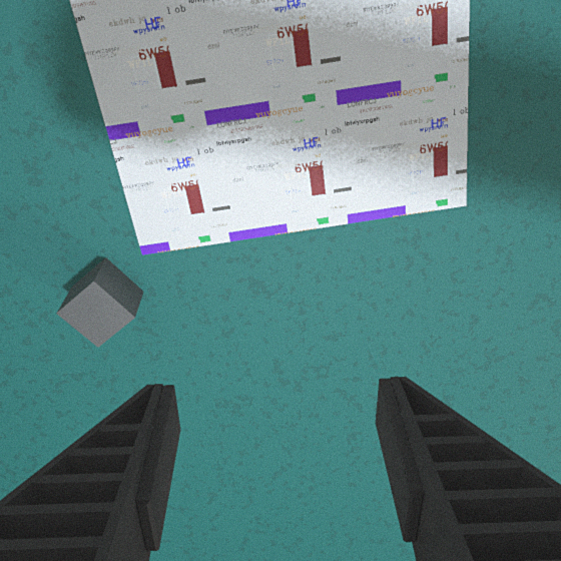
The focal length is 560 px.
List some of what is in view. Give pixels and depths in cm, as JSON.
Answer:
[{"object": "cube", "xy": [101, 303], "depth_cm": 34.0}]

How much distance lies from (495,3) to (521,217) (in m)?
0.131

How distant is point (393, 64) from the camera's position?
31.7 centimetres

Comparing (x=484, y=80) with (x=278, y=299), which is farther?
(x=278, y=299)

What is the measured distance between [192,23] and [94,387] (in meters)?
0.256

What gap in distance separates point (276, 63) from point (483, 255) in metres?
0.184

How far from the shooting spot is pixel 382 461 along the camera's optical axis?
1.508ft

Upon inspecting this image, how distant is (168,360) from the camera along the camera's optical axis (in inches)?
15.82

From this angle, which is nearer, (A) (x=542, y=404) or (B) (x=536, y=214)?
(B) (x=536, y=214)

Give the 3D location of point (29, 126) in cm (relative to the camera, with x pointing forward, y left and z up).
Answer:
(32.2, 14.4, 8.8)

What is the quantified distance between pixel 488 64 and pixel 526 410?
0.267 metres

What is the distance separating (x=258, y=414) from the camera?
1.409 ft

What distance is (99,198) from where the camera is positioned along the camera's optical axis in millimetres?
344

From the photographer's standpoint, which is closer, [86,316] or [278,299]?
[86,316]

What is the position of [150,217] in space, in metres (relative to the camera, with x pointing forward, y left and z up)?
(0.351, 0.081, 0.039)

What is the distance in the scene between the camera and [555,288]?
15.43 inches

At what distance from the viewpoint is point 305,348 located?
40.4cm

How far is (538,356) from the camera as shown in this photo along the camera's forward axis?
0.419m
